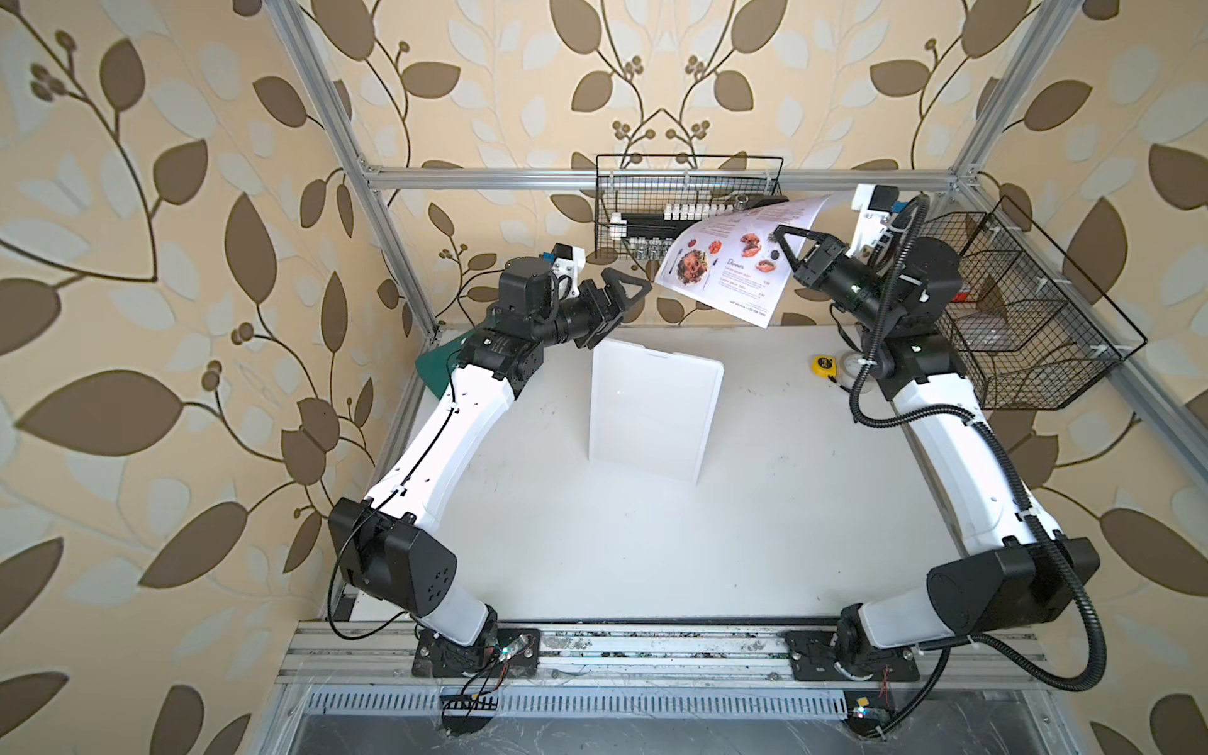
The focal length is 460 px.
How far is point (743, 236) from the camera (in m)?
0.679
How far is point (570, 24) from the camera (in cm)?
75.6
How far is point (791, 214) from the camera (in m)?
0.644
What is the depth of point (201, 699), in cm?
61.4
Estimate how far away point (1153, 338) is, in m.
0.596
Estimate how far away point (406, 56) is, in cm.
78.9
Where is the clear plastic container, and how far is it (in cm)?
(979, 333), 73.9 cm
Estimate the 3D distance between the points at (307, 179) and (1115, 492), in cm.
135.9
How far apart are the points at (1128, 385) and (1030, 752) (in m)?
0.552
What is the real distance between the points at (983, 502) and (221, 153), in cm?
98.9
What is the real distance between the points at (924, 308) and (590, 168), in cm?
66.1
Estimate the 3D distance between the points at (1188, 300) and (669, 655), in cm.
85.0
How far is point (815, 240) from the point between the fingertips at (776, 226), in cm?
6.4
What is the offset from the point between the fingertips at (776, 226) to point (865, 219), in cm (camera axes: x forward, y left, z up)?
-6.9, -8.8, -1.3
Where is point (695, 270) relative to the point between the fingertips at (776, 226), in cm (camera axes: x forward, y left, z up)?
7.7, 10.0, -4.3
